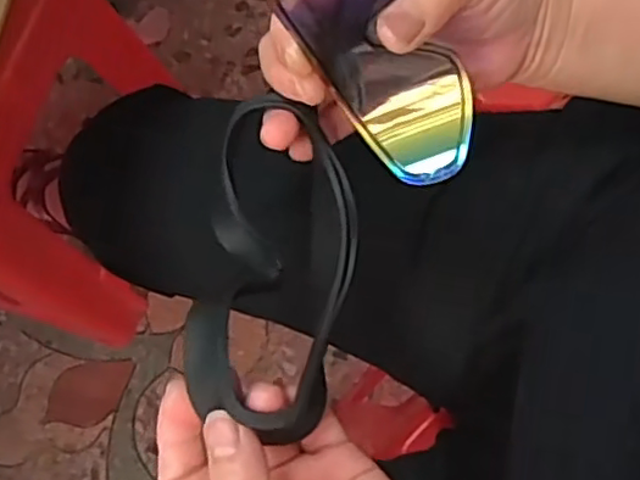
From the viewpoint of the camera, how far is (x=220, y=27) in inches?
42.67

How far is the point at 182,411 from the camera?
28.4 cm

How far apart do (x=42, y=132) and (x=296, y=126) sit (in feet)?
2.95

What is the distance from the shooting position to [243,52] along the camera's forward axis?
1094mm

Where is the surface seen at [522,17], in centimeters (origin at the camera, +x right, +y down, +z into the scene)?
(8.6, -9.5, 30.9)

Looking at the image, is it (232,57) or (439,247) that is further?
(232,57)

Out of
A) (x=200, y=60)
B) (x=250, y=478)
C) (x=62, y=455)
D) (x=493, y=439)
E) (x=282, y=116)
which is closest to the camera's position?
(x=250, y=478)

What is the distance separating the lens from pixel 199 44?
1079mm

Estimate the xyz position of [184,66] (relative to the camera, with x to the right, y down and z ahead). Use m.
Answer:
(-0.202, -0.259, 1.075)

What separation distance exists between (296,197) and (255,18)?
0.80 m

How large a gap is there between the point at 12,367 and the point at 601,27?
35.63 inches

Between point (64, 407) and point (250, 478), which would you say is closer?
point (250, 478)

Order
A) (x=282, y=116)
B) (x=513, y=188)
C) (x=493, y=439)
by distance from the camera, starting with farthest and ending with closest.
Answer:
(x=513, y=188) > (x=493, y=439) > (x=282, y=116)

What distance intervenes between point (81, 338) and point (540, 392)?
0.79m

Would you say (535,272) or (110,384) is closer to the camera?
(535,272)

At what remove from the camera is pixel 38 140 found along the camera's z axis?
110.0 cm

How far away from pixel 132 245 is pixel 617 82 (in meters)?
0.30

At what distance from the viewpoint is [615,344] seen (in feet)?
1.01

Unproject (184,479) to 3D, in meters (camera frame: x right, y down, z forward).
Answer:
(-0.055, 0.097, 0.291)

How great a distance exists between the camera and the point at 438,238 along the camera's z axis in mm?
409

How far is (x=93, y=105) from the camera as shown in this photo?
1057 mm

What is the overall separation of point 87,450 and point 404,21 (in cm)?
87.1

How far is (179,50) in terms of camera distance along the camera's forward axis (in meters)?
1.08
